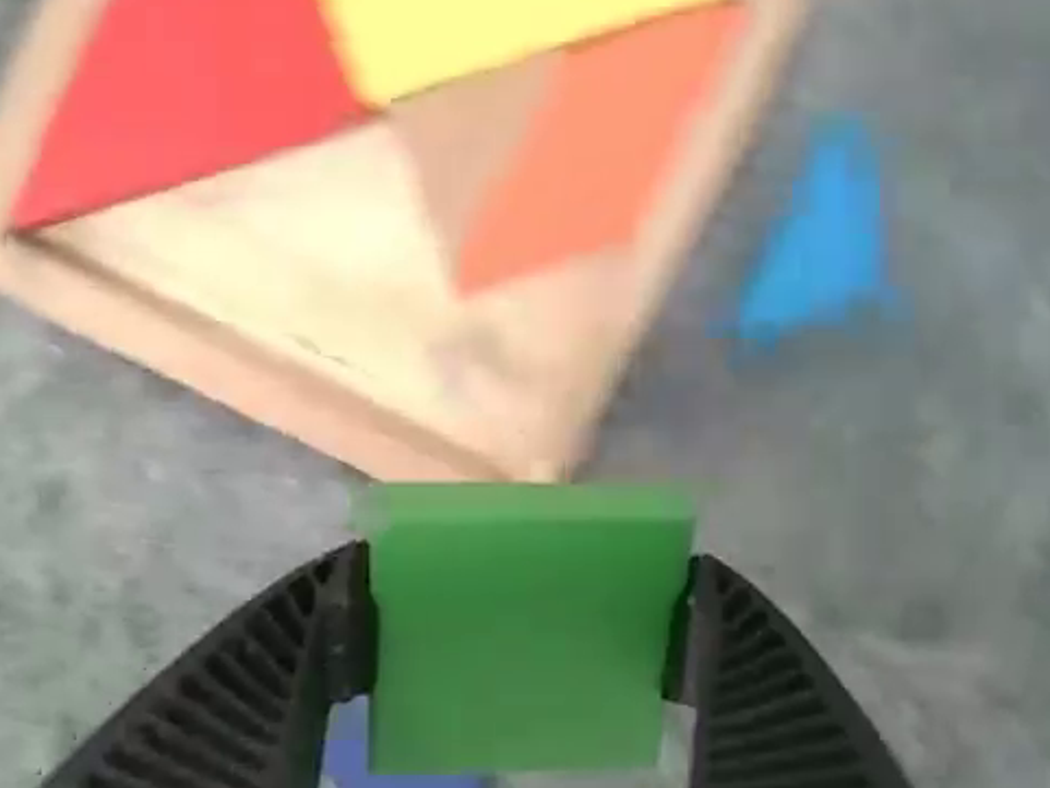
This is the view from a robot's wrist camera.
> will need to grip the light blue triangle, how wide is it
Options: 0.9 inches | 1.6 inches
0.9 inches
> Depth estimate for the light blue triangle, please.
Options: 5.3 inches | 3.7 inches | 2.6 inches | 7.6 inches
7.6 inches
> What's the biggest dimension of the light blue triangle?
Options: 0.4 inches | 0.8 inches | 1.5 inches | 2.7 inches
1.5 inches
